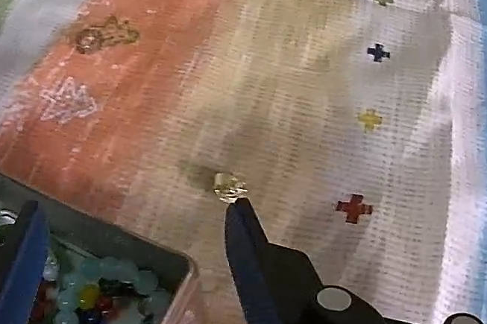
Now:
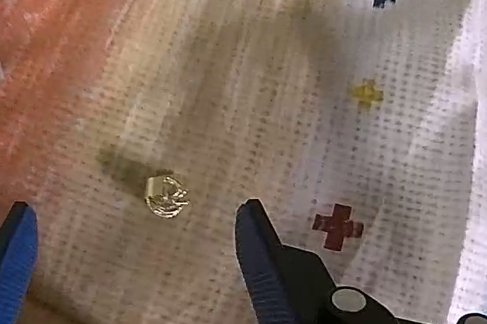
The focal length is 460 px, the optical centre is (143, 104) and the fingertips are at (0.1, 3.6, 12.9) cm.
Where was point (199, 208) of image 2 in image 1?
[253, 197]
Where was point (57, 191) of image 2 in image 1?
[145, 187]
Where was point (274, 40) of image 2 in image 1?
[302, 86]
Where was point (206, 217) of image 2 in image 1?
[259, 203]
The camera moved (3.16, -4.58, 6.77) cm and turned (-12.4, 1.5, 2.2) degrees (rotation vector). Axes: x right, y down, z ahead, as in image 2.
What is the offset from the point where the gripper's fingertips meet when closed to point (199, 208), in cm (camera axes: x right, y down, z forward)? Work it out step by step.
Match in image 1: (253, 197)
Lens distortion: small
With the camera's turn undone = (253, 197) rotated by (12.4, -1.5, -2.2) degrees = (240, 92)
Disparity in y = 92 − 208 = -116 px
Pixels from centre = 92 − 104 = -12 px
Depth = (focal length × move down − pixels from centre × move ahead) / disparity = (460 × (-4.58) − (-12) × 6.77) / (-116) = (-2106.8 − (-81.24)) / (-116) = -2025.56 / (-116) = 17.5 cm
Right of the camera = (x − centre x) × depth / focal length = (199 − 143) × 17.5 / 460 = 2.1 cm
Down from the camera = (y − centre y) × depth / focal length = (208 − 104) × 17.5 / 460 = 4.0 cm
Offset = (right, down, depth) − fingertips = (2.1, 4.0, 17.5) − (0.1, 3.6, 12.9) = (2.0, 0.4, 4.6) cm
If I closed now, would that point be between the fingertips? no
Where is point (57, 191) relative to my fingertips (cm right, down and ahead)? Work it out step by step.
Match in image 1: (145, 187)
Lens distortion: small
With the camera's turn undone = (145, 187) rotated by (12.4, -1.5, -2.2) degrees = (134, 87)
Disparity in y = 87 − 191 = -104 px
Pixels from centre = 87 − 104 = -17 px
Depth = (focal length × move down − pixels from centre × move ahead) / disparity = (460 × (-4.58) − (-17) × 6.77) / (-104) = (-2106.8 − (-115.09)) / (-104) = -1991.71 / (-104) = 19.2 cm
Right of the camera = (x − centre x) × depth / focal length = (57 − 143) × 19.2 / 460 = -3.6 cm
Down from the camera = (y − centre y) × depth / focal length = (191 − 104) × 19.2 / 460 = 3.6 cm
Offset = (right, down, depth) − fingertips = (-3.6, 3.6, 19.2) − (0.1, 3.6, 12.9) = (-3.7, 0.0, 6.3) cm
If I closed now, would that point be between the fingertips? no
